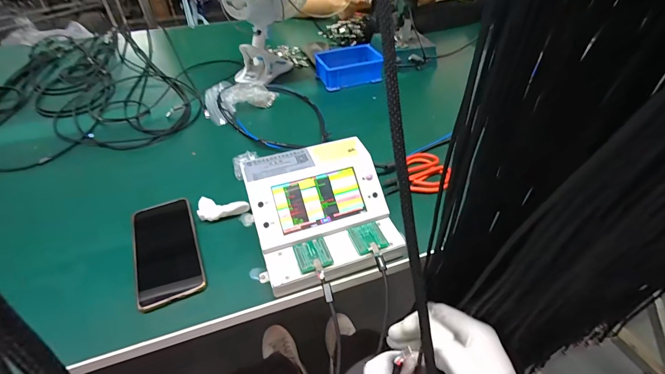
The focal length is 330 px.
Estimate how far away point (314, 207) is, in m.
0.38
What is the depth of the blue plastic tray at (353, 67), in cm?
76.8
